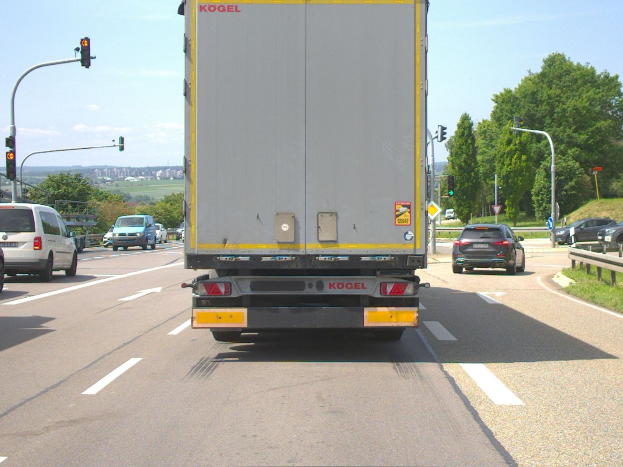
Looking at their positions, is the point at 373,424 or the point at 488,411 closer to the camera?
the point at 373,424

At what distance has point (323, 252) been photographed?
13741 mm

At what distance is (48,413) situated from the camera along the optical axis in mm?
10418

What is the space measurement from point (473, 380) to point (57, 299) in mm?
13340

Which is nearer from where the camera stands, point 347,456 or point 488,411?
point 347,456

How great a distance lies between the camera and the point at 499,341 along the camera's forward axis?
17.1 metres

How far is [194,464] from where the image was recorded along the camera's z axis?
8.27 m

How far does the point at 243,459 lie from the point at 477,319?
1255cm

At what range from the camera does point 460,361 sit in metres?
14.4

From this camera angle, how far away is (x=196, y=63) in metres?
13.3

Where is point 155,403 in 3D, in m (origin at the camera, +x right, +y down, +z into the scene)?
(-1.31, 1.42, 11.22)

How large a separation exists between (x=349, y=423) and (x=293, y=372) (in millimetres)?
3255

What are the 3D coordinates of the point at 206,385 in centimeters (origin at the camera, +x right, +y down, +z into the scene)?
(-96, 138, 1220)

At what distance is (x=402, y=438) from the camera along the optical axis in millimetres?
9383

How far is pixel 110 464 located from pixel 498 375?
5.83m

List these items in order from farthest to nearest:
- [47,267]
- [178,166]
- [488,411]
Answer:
1. [47,267]
2. [178,166]
3. [488,411]

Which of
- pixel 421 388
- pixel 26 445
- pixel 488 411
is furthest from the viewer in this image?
pixel 421 388

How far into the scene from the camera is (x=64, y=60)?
39.4m

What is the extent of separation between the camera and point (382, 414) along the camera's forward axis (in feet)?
35.1

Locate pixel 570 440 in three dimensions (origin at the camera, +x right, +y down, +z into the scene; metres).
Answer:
(1.83, 1.45, 9.39)

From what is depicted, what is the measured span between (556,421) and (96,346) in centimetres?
707

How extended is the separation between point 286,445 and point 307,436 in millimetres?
430

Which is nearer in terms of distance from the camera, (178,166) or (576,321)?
(178,166)
